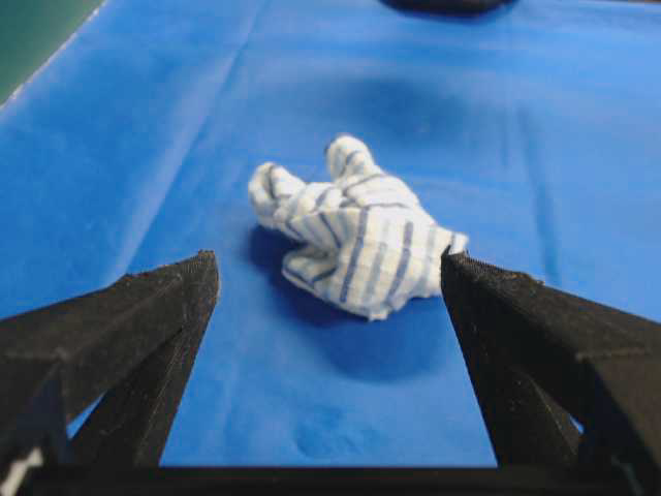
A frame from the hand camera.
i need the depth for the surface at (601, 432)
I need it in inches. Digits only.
3.5
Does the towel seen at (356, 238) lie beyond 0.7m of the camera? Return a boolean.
False
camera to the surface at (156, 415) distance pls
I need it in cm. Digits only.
13.0
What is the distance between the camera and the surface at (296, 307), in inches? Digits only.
17.0
